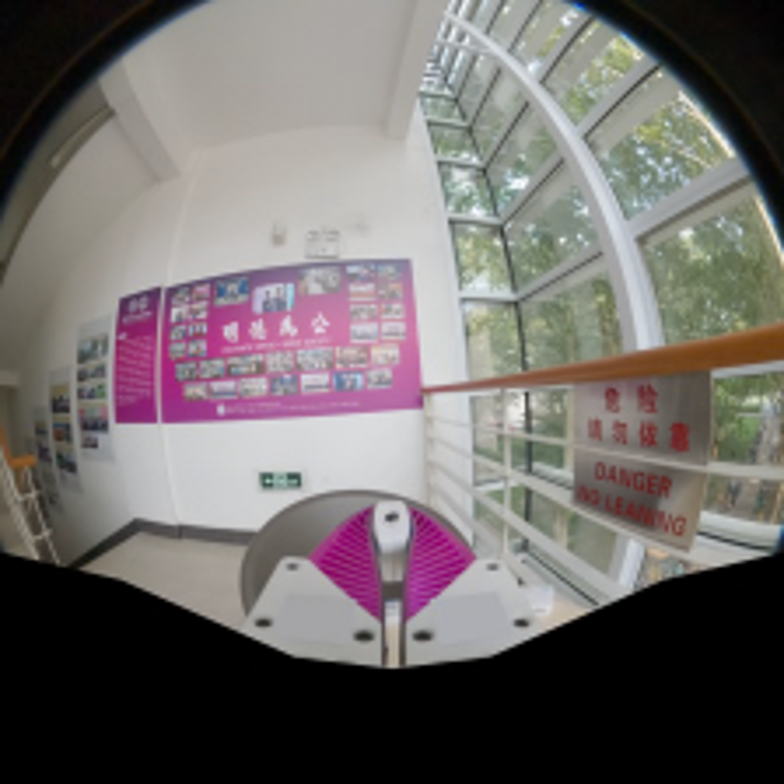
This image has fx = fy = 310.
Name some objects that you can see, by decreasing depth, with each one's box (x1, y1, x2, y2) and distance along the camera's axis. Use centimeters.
- purple photo display board: [161, 259, 424, 424], 223.4 cm
- green exit sign: [259, 472, 301, 490], 216.9 cm

